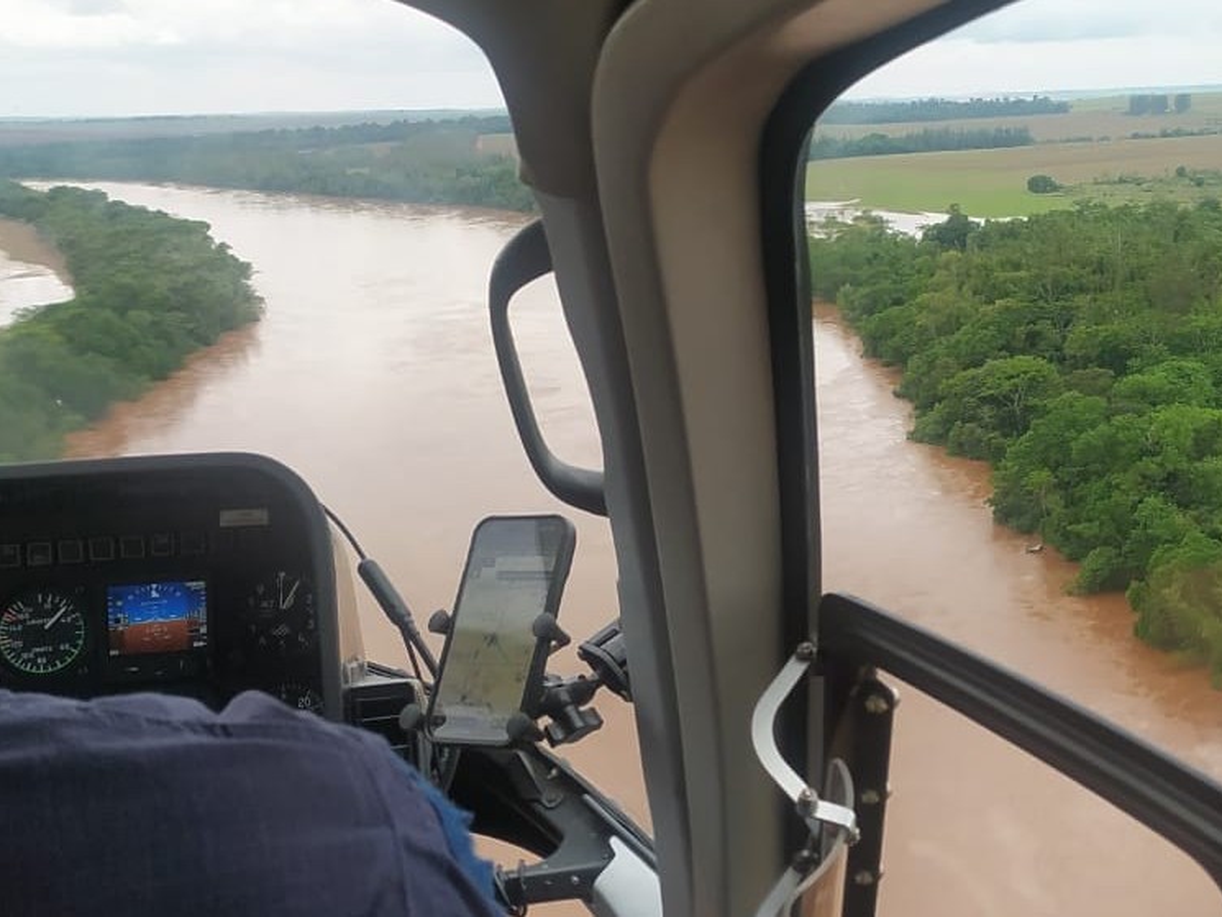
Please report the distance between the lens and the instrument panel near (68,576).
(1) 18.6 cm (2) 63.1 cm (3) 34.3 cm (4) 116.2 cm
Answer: (4)
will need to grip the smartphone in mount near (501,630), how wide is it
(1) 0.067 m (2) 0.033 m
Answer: (1)
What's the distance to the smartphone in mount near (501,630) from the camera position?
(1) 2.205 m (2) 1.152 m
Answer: (2)
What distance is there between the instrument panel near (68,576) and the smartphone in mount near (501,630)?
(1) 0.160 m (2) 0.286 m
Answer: (2)
